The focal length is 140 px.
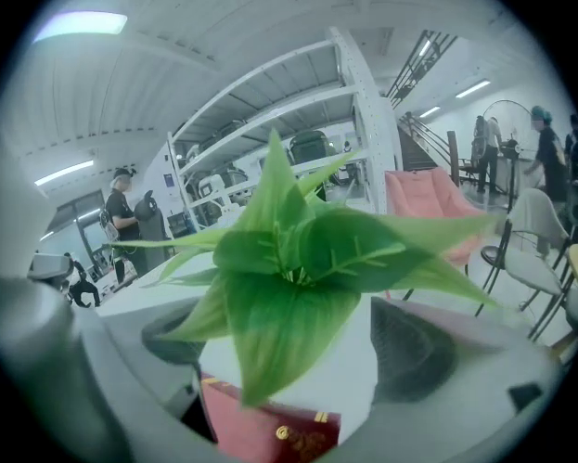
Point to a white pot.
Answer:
(310,372)

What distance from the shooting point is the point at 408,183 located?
94.3 centimetres

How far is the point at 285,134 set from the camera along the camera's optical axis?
4.054 ft

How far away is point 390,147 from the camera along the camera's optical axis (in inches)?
36.92

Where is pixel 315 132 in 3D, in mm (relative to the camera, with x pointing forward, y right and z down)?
(890, 199, -725)

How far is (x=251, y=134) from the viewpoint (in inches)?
39.58

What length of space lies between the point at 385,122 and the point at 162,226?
1837mm

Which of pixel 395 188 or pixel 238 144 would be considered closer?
pixel 395 188

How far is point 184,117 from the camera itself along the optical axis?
1711 mm

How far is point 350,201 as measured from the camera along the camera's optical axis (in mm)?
1321

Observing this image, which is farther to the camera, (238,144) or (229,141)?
(238,144)

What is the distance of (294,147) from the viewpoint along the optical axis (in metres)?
0.968

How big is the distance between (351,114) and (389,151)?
474mm

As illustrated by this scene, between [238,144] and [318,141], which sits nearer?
[318,141]

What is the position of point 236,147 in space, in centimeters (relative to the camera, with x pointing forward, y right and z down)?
(125.2, -53.6, -85.4)

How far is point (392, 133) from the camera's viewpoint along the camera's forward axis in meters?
2.142

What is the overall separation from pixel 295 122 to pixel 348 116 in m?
0.517

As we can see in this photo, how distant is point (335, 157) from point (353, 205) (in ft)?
1.750
